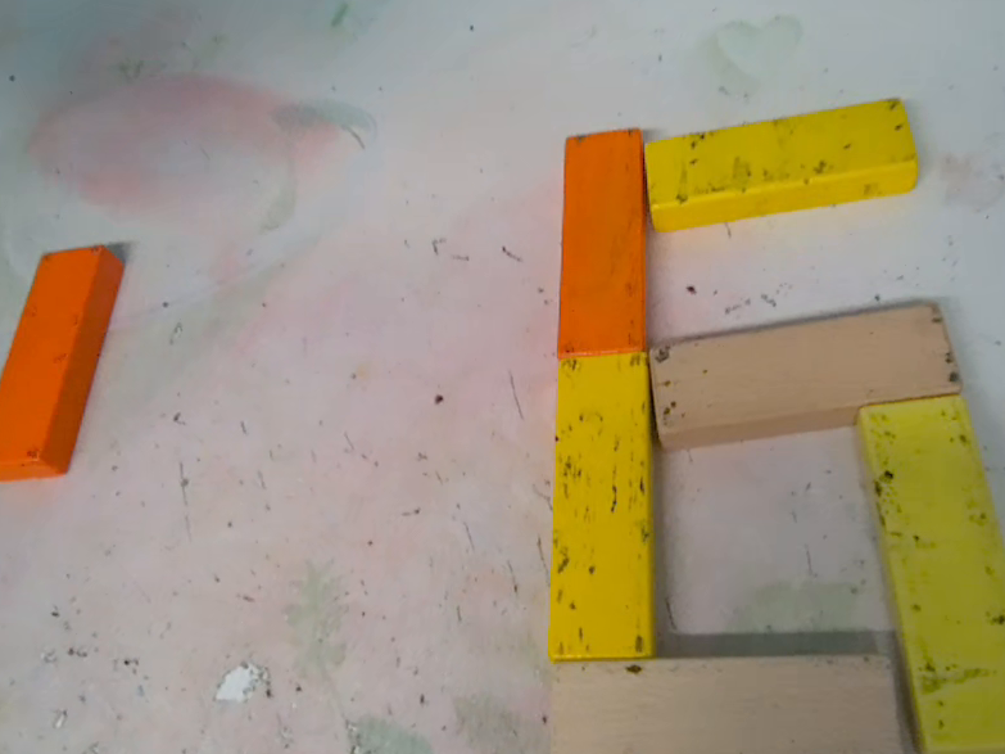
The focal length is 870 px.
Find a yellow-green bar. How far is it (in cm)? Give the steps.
Pixel: (606, 388)
Edges: (601, 355), (601, 659)
Span in pixels = 659 - 355 = 304 px
Real span ≈ 8.8 cm
Distance from the camera = focal length · real span / span in pixels = 870 · 8.8 / 304 = 25.2 cm
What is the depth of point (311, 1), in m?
0.421
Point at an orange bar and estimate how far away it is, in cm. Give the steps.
Pixel: (41, 393)
Edges: (16, 479), (90, 248)
Span in pixels = √((90 - 16)² + (479 - 248)²) = 243 px
Real span ≈ 9.2 cm
Distance from the camera = focal length · real span / span in pixels = 870 · 9.2 / 243 = 32.9 cm
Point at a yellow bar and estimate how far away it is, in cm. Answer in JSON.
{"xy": [974, 698], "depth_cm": 21.7}
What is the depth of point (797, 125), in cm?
30.7
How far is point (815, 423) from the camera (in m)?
0.266
